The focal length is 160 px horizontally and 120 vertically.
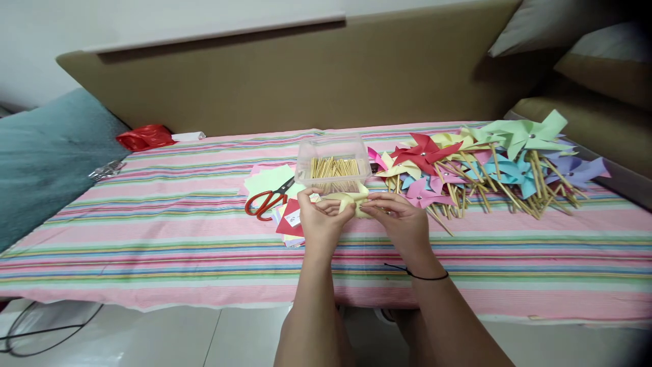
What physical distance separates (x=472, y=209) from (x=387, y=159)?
23.9cm

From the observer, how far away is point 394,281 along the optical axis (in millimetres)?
285

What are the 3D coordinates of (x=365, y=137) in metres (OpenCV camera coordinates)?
(0.161, -0.218, 0.574)

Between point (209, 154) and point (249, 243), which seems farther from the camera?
point (209, 154)

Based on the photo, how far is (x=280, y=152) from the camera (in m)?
0.566

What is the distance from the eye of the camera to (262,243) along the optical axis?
1.171 feet

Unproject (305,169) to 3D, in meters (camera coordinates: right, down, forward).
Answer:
(-0.042, -0.057, 0.484)

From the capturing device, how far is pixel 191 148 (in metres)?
0.660

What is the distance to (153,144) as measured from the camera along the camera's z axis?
694 millimetres

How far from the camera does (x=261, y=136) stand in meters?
0.656

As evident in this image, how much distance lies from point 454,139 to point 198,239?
2.114 feet

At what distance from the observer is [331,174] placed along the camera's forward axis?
17.54 inches

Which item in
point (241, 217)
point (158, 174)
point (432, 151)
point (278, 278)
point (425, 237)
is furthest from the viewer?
point (158, 174)

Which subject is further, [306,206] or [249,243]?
[249,243]

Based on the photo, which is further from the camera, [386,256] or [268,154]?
[268,154]

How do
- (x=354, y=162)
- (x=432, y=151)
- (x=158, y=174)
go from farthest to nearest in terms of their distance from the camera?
1. (x=158, y=174)
2. (x=354, y=162)
3. (x=432, y=151)

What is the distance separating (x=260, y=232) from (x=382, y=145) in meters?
0.521

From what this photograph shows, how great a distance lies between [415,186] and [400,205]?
0.175 metres

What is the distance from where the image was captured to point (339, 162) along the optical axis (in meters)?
0.488

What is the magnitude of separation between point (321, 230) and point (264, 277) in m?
0.209

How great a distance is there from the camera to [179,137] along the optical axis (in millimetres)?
713

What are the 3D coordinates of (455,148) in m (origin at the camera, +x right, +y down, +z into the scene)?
(0.275, -0.097, 0.330)

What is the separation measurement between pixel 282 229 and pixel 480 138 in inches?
18.65
